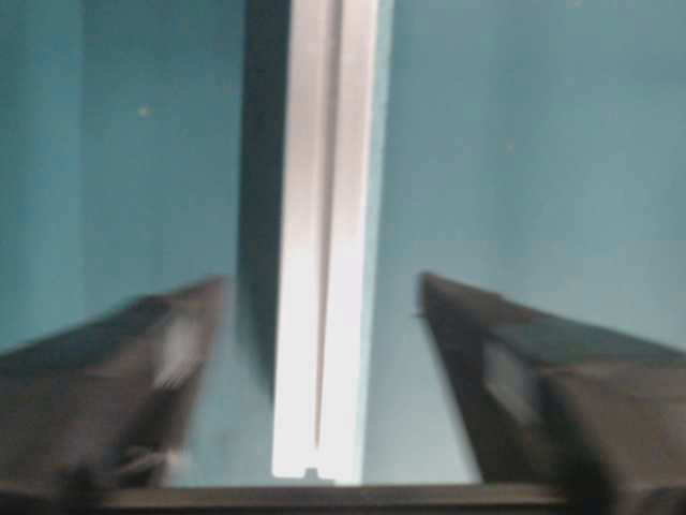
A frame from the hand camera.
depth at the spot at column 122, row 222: 31 centimetres
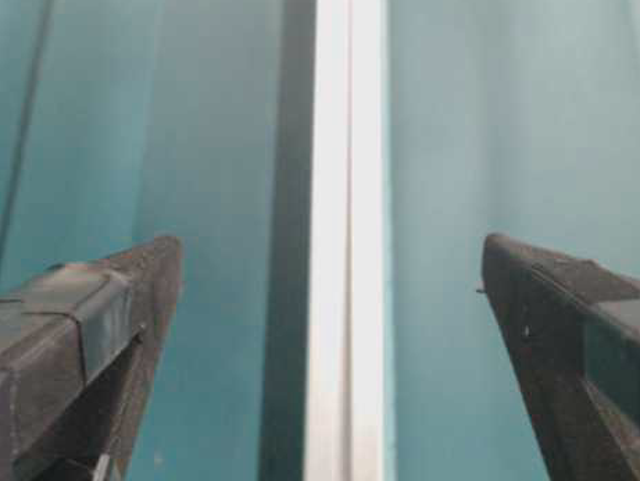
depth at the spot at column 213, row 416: 41 centimetres
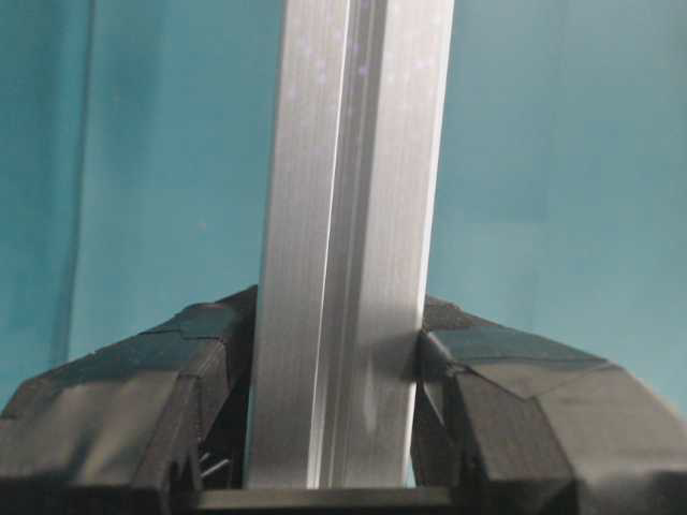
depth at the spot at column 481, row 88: 52 centimetres
